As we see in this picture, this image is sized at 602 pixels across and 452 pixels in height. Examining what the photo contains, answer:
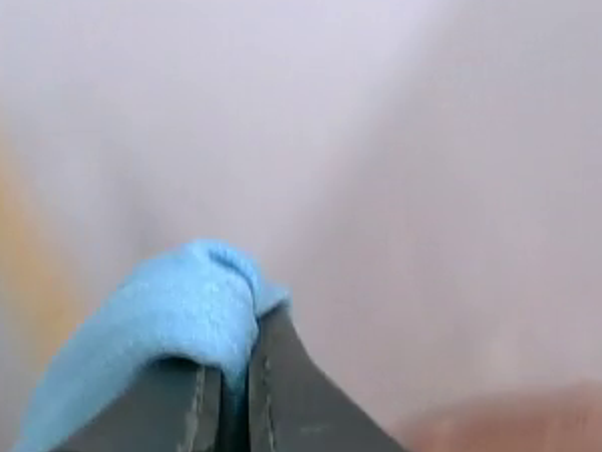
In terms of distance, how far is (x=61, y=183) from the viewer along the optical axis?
52.6cm

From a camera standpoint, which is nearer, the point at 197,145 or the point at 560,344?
the point at 197,145

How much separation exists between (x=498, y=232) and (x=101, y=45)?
0.308 m

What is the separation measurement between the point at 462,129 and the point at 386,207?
7.5 cm

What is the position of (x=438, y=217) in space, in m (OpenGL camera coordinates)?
(0.098, 0.005, -0.578)

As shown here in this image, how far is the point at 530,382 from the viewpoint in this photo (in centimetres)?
68.6

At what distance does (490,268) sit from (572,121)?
12.5cm

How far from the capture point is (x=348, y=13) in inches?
19.02

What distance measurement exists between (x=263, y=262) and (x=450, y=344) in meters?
0.177

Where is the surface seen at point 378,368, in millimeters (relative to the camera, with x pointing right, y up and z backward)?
(65, -118, -659)

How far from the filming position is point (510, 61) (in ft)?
1.687

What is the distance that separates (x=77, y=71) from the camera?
48.2 centimetres

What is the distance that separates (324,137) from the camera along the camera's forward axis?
20.87 inches

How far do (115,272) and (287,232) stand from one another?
0.129 meters

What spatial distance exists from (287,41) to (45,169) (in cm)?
17.9

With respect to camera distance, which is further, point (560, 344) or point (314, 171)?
point (560, 344)

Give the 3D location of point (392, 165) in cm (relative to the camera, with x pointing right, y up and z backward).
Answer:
(6.2, 4.0, -54.8)

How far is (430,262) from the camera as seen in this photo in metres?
0.599

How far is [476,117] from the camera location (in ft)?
1.754

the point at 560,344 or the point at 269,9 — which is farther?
the point at 560,344

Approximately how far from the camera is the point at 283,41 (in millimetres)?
489
